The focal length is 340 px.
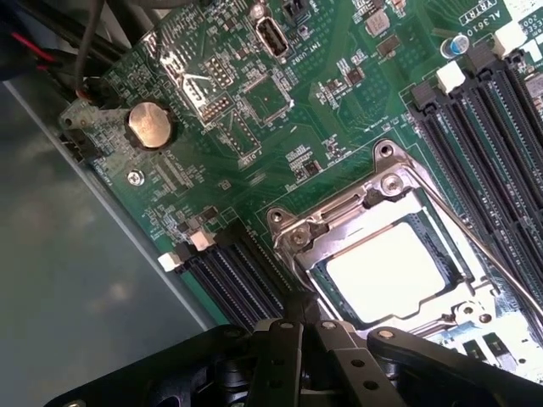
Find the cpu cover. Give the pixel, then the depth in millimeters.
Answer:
[340, 221], 145 millimeters

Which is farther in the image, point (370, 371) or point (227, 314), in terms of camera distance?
point (227, 314)

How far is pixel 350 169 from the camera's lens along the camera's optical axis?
0.14m

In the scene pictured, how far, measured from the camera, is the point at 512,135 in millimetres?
128

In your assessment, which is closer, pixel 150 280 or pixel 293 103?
pixel 293 103

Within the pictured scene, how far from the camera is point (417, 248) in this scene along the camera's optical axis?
0.14m

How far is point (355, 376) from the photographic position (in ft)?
0.26

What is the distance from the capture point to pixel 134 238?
0.16m

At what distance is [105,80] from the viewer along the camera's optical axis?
0.15 metres

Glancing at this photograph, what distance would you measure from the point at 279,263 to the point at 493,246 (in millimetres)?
94

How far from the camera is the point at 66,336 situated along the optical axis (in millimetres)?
115

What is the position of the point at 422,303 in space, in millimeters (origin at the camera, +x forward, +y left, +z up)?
(151, -69, -44)

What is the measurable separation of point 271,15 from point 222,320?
0.15 meters

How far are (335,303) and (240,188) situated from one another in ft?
0.24

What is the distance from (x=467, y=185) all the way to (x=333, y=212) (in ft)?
0.18

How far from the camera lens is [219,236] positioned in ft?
0.47

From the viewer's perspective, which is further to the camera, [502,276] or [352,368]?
[502,276]

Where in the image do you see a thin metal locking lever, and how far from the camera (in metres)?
[471, 235], 0.141 metres

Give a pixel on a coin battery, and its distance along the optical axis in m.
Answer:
(150, 125), 0.145 m

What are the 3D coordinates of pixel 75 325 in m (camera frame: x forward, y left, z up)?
(0.119, 0.070, -0.042)

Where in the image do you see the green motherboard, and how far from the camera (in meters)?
(297, 110), 0.139 meters
